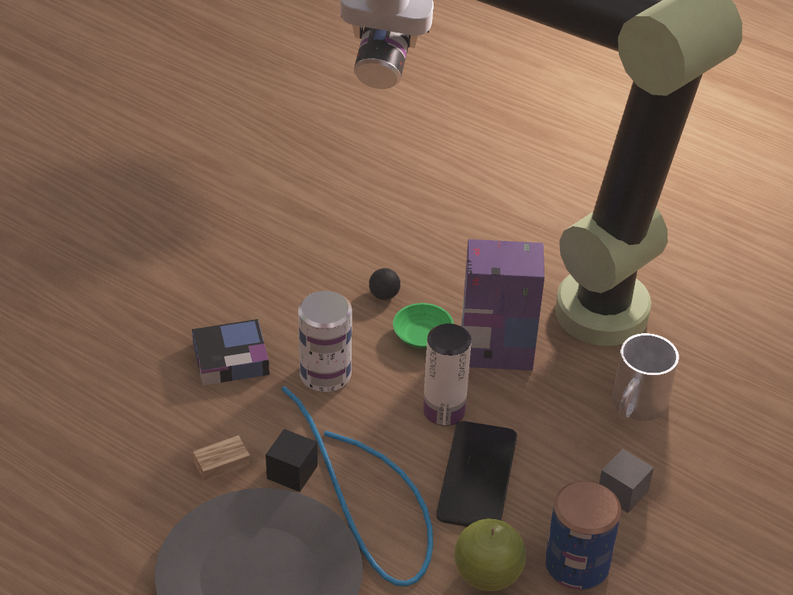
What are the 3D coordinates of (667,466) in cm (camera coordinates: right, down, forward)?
(33.0, 20.6, 187.0)

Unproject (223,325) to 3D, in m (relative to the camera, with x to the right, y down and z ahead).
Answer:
(-0.224, 0.036, 1.986)

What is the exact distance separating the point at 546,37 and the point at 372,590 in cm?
114.0

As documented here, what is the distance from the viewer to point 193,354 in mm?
1985

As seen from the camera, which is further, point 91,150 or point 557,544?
point 91,150

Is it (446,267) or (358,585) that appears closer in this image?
(358,585)

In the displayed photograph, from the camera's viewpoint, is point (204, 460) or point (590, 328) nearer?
point (204, 460)

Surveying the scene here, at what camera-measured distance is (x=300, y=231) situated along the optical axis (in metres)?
2.165

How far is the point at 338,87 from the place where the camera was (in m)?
2.414

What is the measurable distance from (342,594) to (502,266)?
44.9 centimetres

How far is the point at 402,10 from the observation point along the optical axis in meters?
2.034

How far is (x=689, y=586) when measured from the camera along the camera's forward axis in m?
1.742

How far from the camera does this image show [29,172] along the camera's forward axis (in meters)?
2.243

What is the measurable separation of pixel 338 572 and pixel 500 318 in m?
0.392

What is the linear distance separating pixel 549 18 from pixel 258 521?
676 mm

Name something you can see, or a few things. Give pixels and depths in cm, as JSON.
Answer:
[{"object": "box", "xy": [502, 302], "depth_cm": 189.8}]

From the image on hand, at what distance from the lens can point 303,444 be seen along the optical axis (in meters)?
1.821

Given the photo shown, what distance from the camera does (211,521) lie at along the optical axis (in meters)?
1.777
